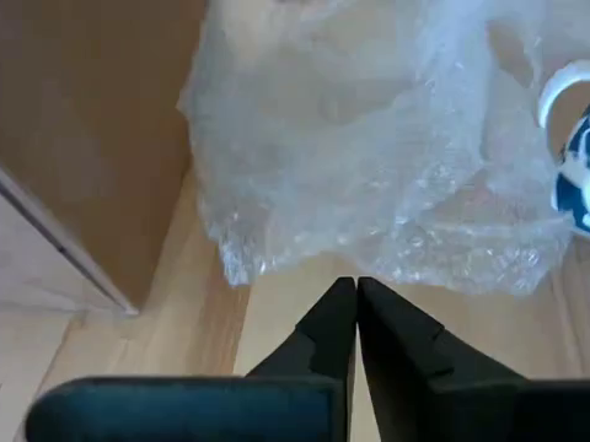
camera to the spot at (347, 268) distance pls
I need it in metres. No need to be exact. 0.25 metres.
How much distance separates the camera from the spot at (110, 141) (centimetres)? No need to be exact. 18 centimetres.
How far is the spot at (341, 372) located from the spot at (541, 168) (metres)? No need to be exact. 0.31 metres.
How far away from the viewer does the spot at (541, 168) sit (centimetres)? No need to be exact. 30 centimetres.
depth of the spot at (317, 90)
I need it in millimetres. 339 millimetres.
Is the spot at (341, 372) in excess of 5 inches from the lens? No.
